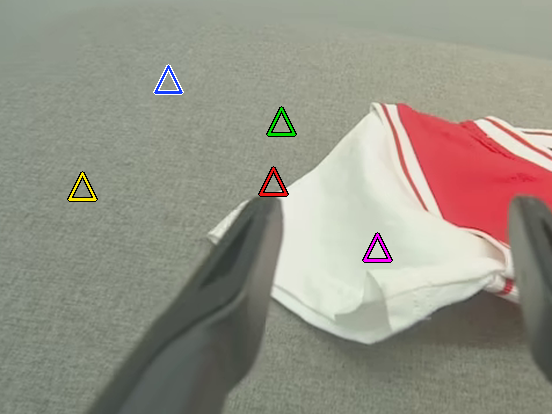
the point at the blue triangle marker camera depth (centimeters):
40.5
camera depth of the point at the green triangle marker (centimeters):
35.9
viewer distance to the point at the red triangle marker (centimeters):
31.0
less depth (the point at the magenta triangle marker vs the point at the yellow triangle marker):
point at the magenta triangle marker
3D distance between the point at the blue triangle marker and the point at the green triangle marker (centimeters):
9.6
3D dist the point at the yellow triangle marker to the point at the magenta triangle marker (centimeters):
15.7
